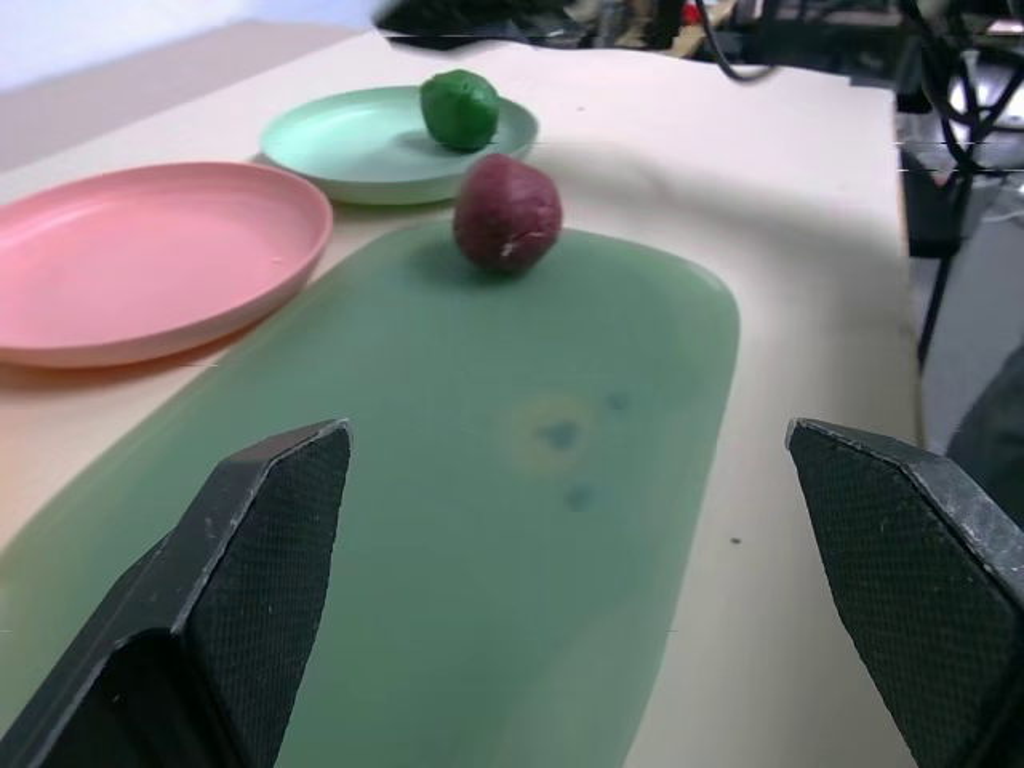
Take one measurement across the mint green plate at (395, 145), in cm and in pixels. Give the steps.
Real span ~ 18.8 cm
Endpoints: (261, 145), (532, 145)
Span in pixels = 532 - 261 = 271 px
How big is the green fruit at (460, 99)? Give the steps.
Real span ~ 5.5 cm
Endpoints: (460, 71), (460, 151)
Span in pixels = 151 - 71 = 80 px
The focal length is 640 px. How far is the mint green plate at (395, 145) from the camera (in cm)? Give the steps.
Distance = focal length * real span / span in pixels = 640 * 18.8 / 271 = 44.4 cm
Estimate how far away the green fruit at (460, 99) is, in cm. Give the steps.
Distance = focal length * real span / span in pixels = 640 * 5.5 / 80 = 44.0 cm
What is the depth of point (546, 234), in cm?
31.1
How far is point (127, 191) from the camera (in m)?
0.387
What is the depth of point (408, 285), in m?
0.327
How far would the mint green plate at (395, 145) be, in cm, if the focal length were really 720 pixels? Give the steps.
Distance = focal length * real span / span in pixels = 720 * 18.8 / 271 = 49.9 cm
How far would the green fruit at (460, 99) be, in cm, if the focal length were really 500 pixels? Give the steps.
Distance = focal length * real span / span in pixels = 500 * 5.5 / 80 = 34.4 cm
